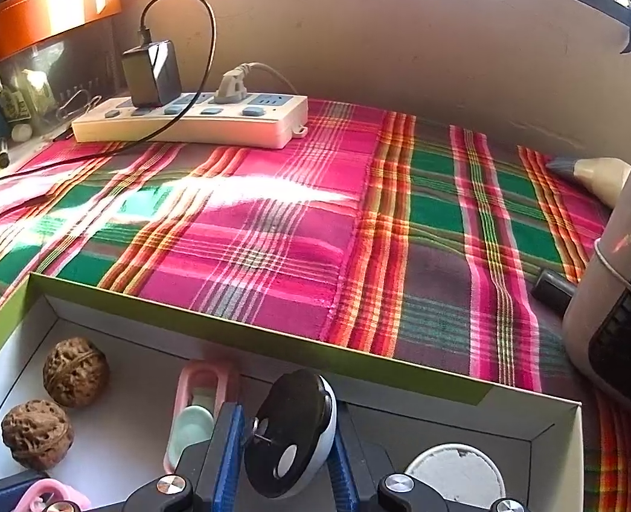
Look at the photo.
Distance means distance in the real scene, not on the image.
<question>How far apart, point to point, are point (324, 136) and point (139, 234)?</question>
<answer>Roughly 18.2cm.</answer>
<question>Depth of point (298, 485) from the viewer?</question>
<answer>Estimated at 8.7cm.</answer>
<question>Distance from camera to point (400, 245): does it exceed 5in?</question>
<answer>Yes.</answer>
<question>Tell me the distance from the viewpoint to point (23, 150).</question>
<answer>36.4cm or so.</answer>
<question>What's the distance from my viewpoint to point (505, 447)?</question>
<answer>About 11.9cm.</answer>
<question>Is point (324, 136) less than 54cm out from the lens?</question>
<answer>Yes.</answer>
